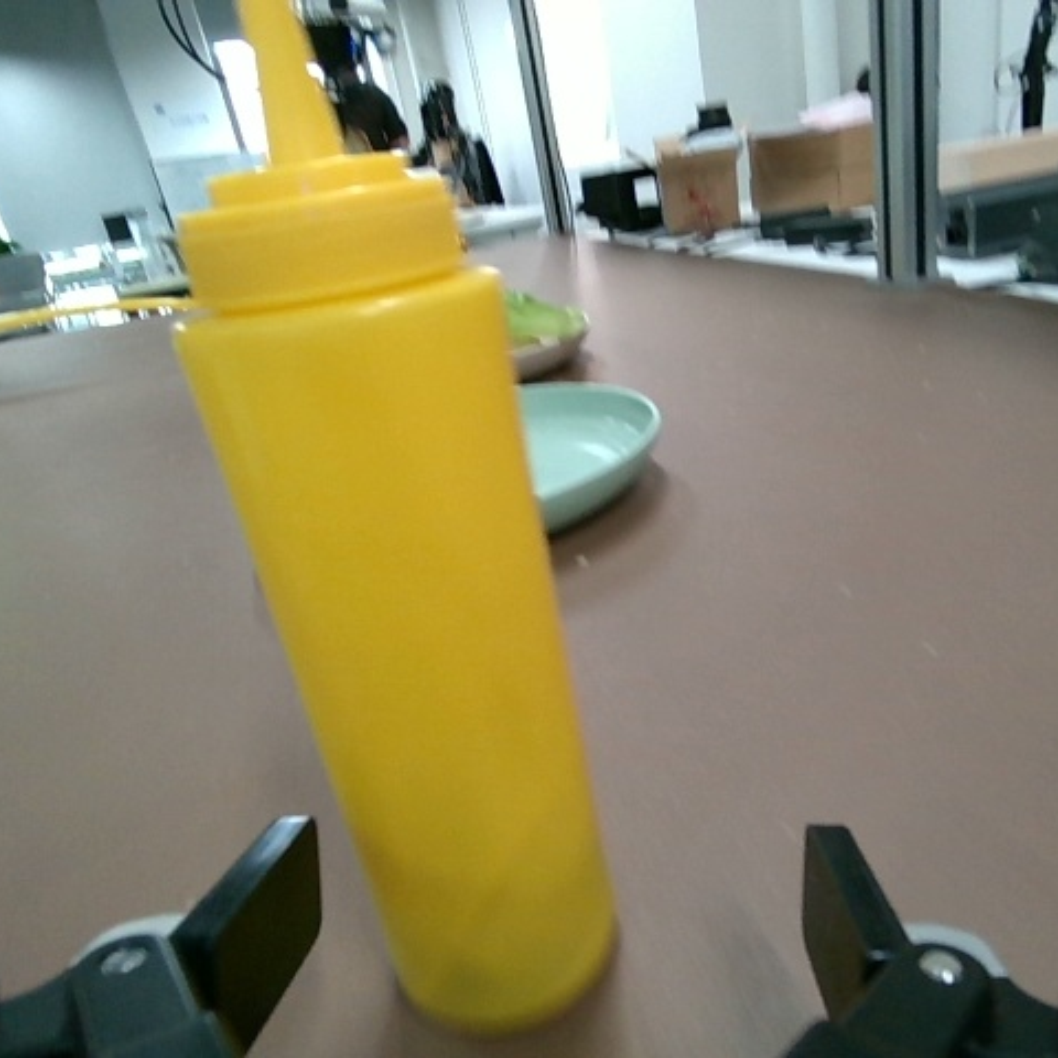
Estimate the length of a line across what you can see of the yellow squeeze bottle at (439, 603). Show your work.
Physical span ≈ 15.8 cm
Edges: (258, 87), (578, 996)
Span in pixels = √((578 - 258)² + (996 - 87)²) = 964 px
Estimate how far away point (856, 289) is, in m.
0.79
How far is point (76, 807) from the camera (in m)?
0.24
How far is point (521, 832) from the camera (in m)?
0.14
